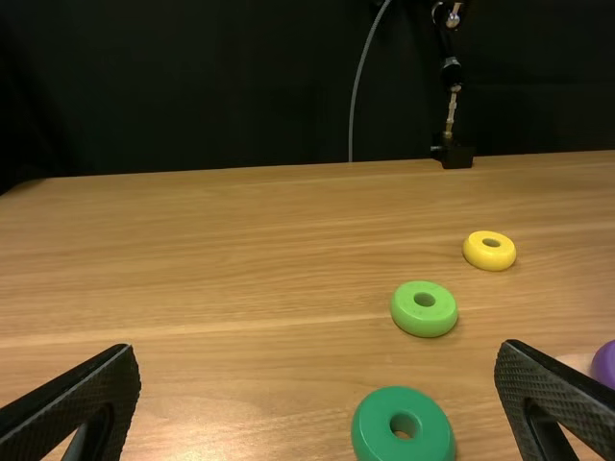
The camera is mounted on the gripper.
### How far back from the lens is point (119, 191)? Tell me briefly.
About 54.2 centimetres.

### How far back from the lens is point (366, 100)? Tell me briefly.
About 65.4 centimetres.

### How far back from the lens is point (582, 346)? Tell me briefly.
About 27.9 centimetres.

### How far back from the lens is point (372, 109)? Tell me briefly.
About 66.2 centimetres.

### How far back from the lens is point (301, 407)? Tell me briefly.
About 24.2 centimetres.

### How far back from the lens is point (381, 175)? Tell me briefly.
About 56.8 centimetres.

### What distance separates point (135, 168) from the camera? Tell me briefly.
Roughly 67.8 centimetres from the viewpoint.

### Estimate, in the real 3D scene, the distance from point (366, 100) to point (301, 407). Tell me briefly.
It's about 54.3 centimetres.

